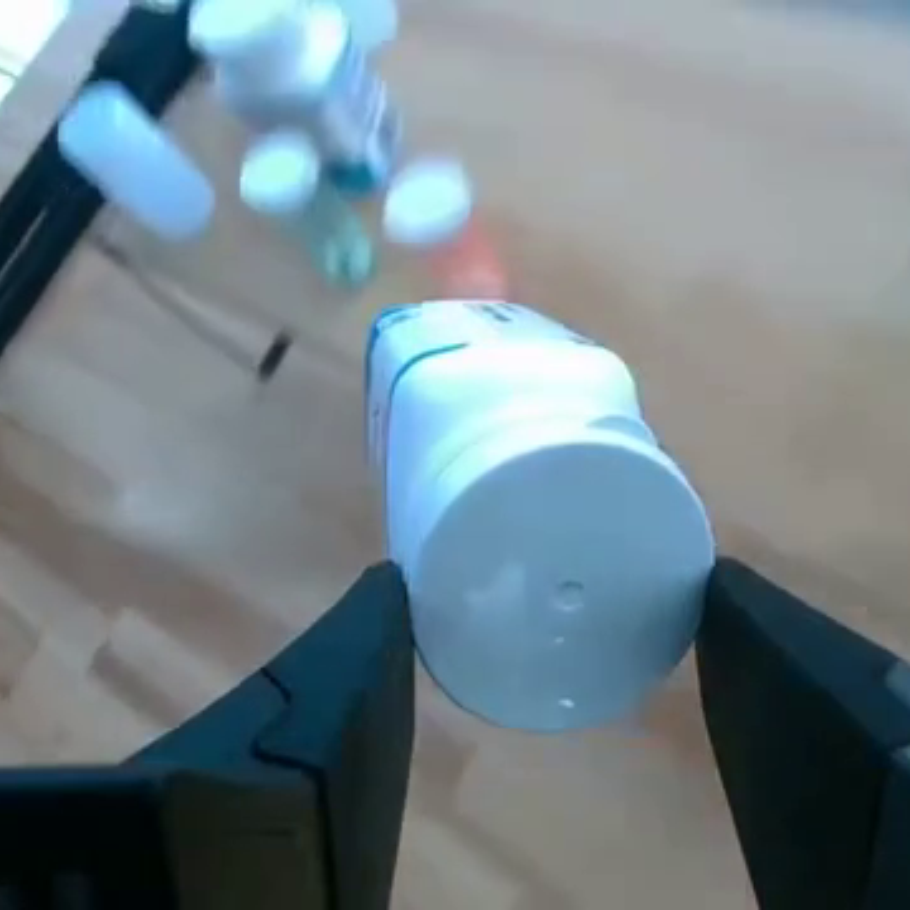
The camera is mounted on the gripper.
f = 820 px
- camera fixed. does the white bottle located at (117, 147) move left or right to get centred horizontally?
a) left
b) right
- b
- Assess: is the white bottle too wide for a finger spread of 5 cm?
a) Yes
b) No
- b
